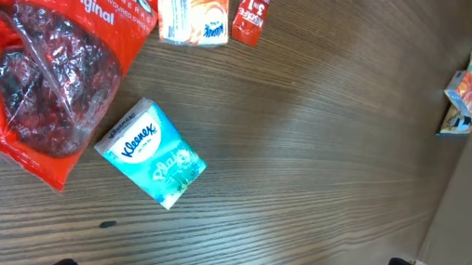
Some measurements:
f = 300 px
Query: Looking from the camera, should the label 'the red packet at (248, 23) is on the right of the teal tissue pack' be rejected?
Result: no
Query: If the image is turned a quarter turn clockwise, does the red packet at (248, 23) end up lower or higher than the teal tissue pack?
Result: lower
